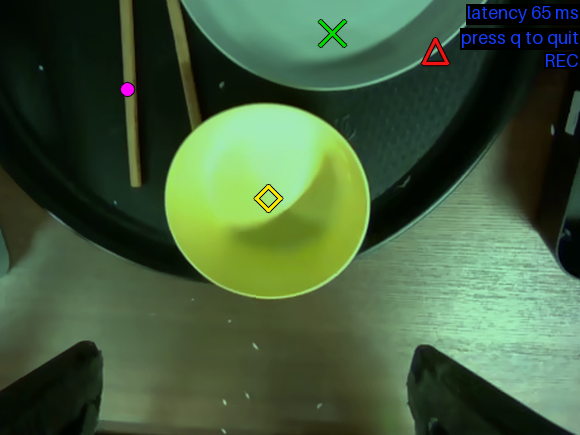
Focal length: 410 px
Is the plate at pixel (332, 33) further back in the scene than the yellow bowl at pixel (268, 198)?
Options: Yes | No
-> No
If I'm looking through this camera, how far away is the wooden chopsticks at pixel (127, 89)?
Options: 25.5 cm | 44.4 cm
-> 25.5 cm
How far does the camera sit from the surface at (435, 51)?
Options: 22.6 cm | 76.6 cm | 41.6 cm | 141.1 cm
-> 22.6 cm
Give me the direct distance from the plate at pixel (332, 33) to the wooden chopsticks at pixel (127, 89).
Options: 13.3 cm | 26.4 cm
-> 13.3 cm
